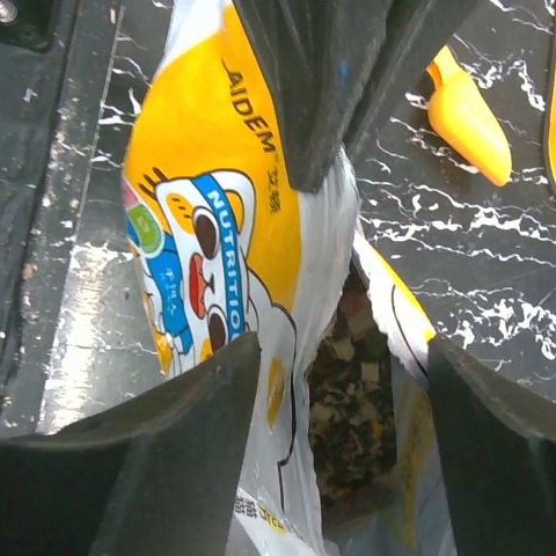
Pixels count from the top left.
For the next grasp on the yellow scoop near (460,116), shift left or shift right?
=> right
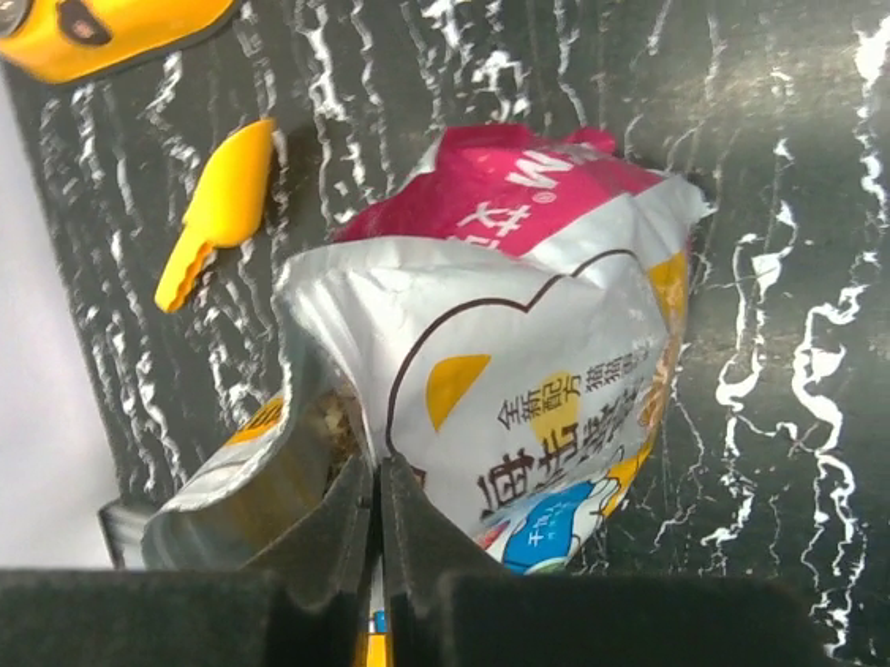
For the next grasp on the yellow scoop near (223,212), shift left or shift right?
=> left
